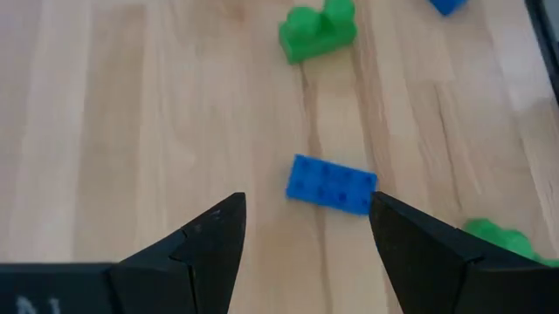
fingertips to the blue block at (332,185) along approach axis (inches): 4
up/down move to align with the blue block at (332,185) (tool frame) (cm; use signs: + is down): +3
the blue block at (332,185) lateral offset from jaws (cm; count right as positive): +3
